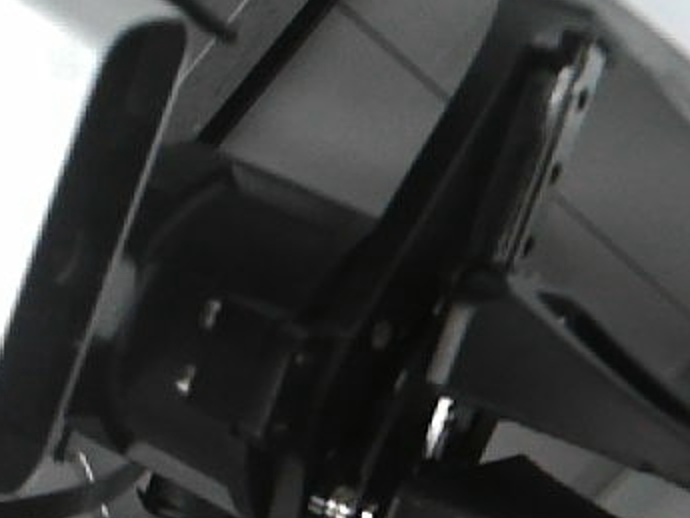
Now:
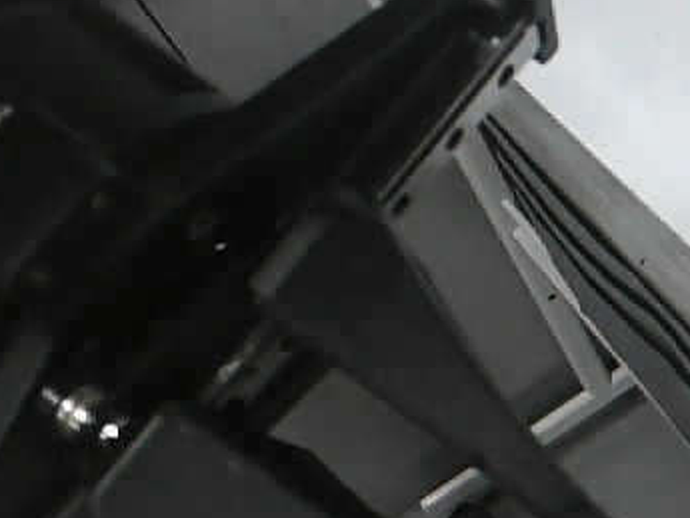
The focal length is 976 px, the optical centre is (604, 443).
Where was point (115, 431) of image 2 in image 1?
[369, 516]
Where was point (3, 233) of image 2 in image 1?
[260, 396]
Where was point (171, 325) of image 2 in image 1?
[385, 428]
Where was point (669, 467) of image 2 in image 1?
out of view
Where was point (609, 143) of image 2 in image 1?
out of view
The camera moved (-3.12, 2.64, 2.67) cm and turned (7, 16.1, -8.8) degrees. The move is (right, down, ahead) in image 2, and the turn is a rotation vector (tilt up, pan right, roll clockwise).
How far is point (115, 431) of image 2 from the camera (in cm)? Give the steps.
Match in image 1: (369, 516)
Lens distortion: small
Corrected for the turn = (369, 516) rotated by (-7, -16.1, 8.8) degrees = (23, 589)
Parallax in y = 589 - 431 = 158 px
Pixels from centre = 589 - 443 = 146 px
Depth = (focal length × move down - pixels from centre × move ahead) / parallax = (976 × 2.64 - 146 × 2.67) / 158 = (2576.64 - 389.82) / 158 = 2186.82 / 158 = 13.8 cm
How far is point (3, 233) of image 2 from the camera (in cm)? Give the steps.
Match in image 1: (260, 396)
Lens distortion: too large to triangulate
Depth by eye ≈ 13.1 cm
